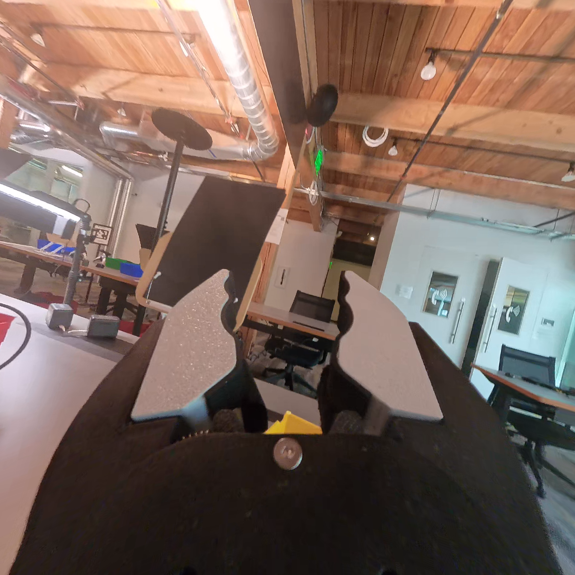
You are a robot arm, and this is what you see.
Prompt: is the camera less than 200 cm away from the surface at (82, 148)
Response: Nope

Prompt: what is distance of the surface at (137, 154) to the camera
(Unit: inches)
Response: Depth: 178.9 in.

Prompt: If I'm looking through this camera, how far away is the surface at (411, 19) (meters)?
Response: The camera is 2.052 m from the surface at (411, 19).

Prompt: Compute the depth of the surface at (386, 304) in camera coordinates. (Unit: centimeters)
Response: 10.0 cm.

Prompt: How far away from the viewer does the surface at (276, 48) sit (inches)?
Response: Roughly 65.8 in.

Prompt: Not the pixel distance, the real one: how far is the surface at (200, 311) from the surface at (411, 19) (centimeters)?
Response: Around 320.1 cm, point to point.

